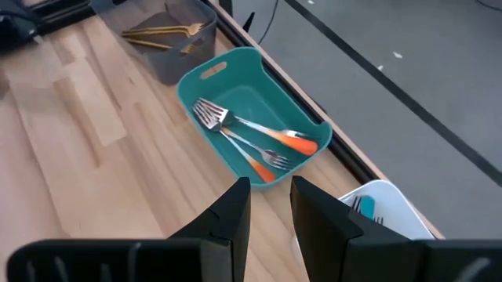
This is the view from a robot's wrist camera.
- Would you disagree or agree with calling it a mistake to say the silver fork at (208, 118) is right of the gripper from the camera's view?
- Agree.
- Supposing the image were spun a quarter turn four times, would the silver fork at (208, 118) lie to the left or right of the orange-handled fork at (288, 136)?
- Left.
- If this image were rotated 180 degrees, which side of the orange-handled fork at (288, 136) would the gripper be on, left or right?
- Right.
